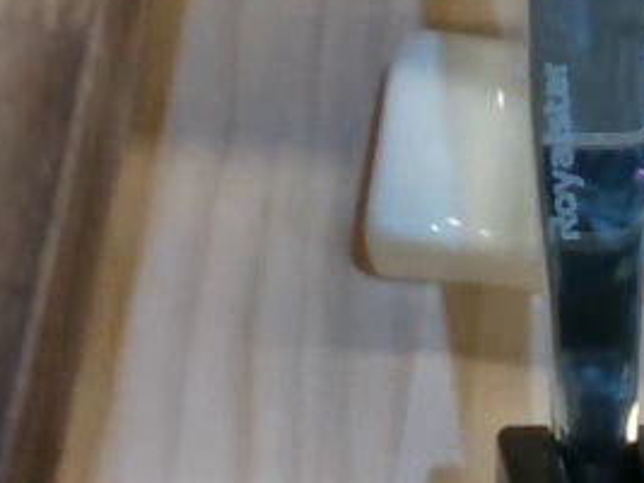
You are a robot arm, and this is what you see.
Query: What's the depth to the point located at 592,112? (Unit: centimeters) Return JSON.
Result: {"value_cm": 15.4}
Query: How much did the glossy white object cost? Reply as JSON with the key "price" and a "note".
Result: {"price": null, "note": "The price can't be told from the photo."}
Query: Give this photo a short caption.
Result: Glossy white block on a striped surface
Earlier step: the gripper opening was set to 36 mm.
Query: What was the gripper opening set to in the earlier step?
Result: 36 mm
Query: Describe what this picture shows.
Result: A blurry close-up shows a shiny white block with rounded corners on a pale, streaked surface with tan and brown areas, next to a dark, shiny bluish object with light lettering at the right edge.
